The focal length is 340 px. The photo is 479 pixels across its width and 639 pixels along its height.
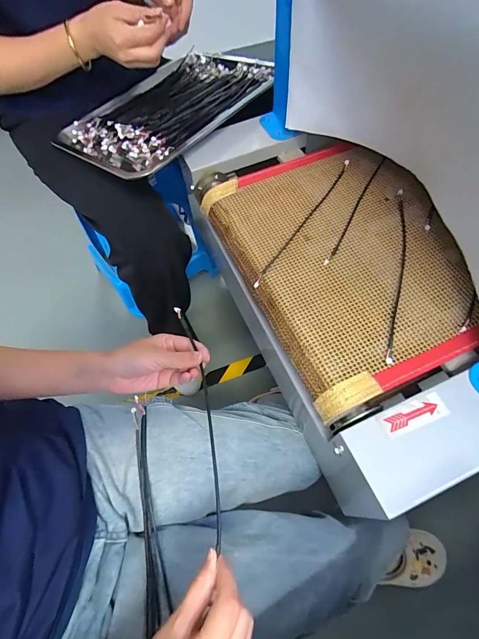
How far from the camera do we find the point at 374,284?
1.453 ft

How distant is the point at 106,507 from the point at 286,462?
0.791ft

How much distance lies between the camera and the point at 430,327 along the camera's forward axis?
41.2cm

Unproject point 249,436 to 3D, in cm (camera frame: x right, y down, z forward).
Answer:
(1.4, 16.7, 48.3)

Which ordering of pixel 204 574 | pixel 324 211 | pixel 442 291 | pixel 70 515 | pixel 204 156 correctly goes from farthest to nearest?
pixel 204 156, pixel 324 211, pixel 442 291, pixel 70 515, pixel 204 574

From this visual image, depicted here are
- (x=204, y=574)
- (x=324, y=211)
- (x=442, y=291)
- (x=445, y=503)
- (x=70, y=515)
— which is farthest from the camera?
(x=445, y=503)

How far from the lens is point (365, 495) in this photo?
19.21 inches

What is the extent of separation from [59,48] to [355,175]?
51.9 centimetres

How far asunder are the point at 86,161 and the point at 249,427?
1.667 feet

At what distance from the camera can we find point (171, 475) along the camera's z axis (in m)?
0.425

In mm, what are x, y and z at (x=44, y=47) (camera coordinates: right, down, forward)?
(-316, -440, 550)

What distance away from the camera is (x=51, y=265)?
85.65 inches

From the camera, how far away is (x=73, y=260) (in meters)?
2.167

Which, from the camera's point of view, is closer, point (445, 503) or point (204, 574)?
point (204, 574)

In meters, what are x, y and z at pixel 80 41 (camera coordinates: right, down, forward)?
(-0.250, -0.439, 0.536)

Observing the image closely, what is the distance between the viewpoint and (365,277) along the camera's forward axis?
17.67 inches

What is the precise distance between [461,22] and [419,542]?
2.988ft

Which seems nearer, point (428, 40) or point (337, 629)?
point (428, 40)

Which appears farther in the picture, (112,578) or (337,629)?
(337,629)

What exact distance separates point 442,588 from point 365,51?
1110 millimetres

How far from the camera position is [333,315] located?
0.426m

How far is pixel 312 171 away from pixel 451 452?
1.453 feet

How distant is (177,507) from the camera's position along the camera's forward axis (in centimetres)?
42.6
